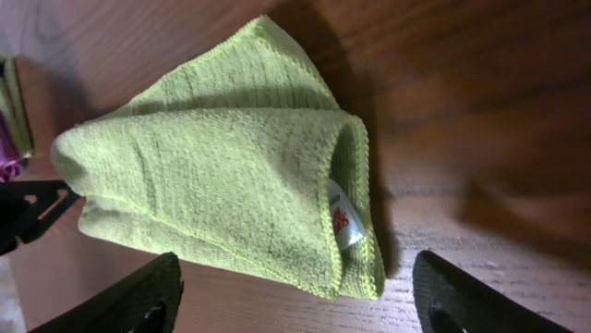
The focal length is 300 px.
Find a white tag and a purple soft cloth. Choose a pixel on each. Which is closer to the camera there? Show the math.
White tag: at (347, 226), depth ≈ 12.2 cm
Purple soft cloth: at (15, 170), depth ≈ 46.1 cm
Depths: 12.2 < 46.1
Closer: white tag
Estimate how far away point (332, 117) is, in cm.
11.5
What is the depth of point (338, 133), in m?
0.113
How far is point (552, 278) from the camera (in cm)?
9.3
